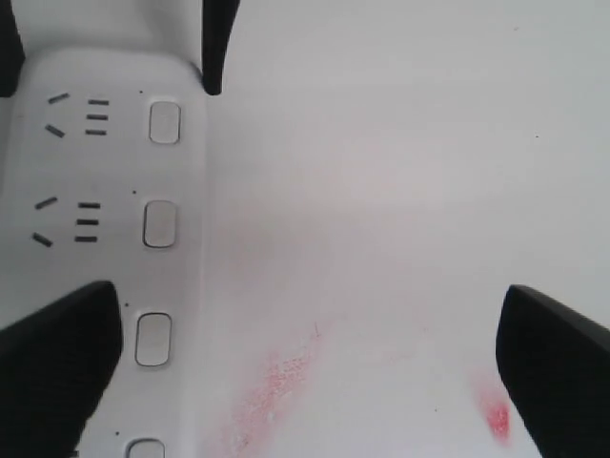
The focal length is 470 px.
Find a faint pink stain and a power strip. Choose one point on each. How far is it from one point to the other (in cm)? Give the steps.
Faint pink stain: pixel (265, 405), depth ≈ 19.8 cm
Power strip: pixel (102, 190), depth ≈ 17.9 cm
Gap in the image plane ≈ 10.8 cm
Depth gap = 19.8 − 17.9 = 1.9 cm
Distance = √(gap in the image plane² + depth gap²) = √(10.8² + 1.9²) = 11.0 cm
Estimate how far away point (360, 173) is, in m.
0.234
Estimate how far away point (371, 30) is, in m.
0.257
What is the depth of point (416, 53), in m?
0.259
